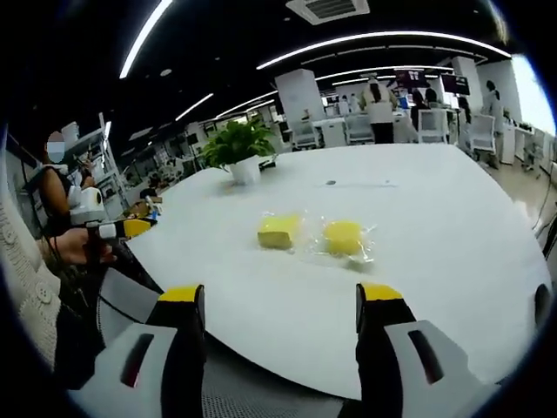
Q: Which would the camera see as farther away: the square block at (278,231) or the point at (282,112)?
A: The point at (282,112)
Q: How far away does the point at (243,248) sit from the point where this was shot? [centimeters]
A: Approx. 46.0 centimeters
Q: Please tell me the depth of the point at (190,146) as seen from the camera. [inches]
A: Approx. 213.1 inches
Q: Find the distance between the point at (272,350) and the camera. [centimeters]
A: Approx. 20.8 centimeters
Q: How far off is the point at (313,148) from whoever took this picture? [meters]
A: Approx. 3.345 meters
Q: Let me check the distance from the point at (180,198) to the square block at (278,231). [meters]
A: Approx. 1.001 meters
